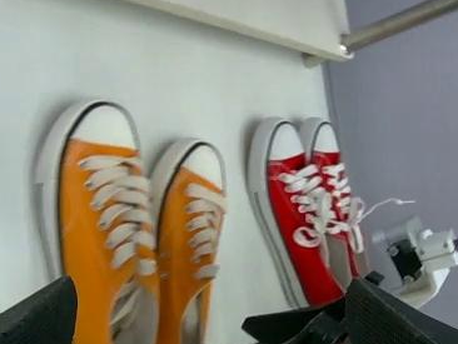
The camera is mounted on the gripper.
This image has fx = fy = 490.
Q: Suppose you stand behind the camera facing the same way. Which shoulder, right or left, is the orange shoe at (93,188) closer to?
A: Left
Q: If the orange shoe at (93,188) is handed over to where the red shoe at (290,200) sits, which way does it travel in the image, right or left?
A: Right
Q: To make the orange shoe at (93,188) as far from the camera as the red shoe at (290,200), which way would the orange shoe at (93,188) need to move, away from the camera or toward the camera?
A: Away from the camera
